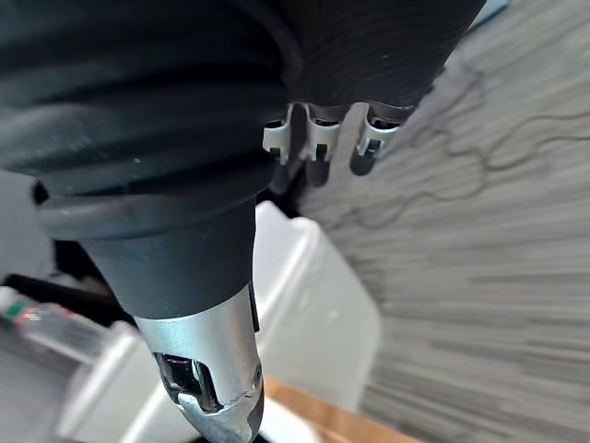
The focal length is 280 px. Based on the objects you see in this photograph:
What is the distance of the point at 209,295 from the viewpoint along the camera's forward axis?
0.074 meters

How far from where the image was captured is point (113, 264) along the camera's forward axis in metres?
0.062

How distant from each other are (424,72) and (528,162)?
0.967 metres

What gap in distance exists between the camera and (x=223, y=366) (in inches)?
3.46

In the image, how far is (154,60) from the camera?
0.043 m

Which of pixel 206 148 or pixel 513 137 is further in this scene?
pixel 513 137

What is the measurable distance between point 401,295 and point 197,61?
905 mm

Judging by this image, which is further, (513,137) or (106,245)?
(513,137)

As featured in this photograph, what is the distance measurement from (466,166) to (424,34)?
42.96 inches

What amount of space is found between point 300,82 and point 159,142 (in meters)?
0.042

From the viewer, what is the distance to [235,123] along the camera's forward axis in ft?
0.179

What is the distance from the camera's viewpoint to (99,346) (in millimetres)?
488

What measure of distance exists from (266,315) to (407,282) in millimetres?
492

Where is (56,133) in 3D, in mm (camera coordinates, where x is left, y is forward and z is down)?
(36, 43, -15)

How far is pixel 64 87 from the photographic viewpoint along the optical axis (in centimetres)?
4.0

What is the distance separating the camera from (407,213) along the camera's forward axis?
105.8 cm

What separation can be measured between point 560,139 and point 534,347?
0.584 m

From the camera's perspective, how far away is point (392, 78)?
0.074 m

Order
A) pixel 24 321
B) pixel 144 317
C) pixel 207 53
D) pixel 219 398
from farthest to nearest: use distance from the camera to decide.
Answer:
pixel 24 321 → pixel 219 398 → pixel 144 317 → pixel 207 53

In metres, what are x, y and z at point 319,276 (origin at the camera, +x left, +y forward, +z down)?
(-0.080, 0.679, 0.110)

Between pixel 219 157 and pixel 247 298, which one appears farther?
pixel 247 298

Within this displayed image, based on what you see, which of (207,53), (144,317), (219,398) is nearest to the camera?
(207,53)

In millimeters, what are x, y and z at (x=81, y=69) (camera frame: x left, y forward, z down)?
(29, 39, -23)
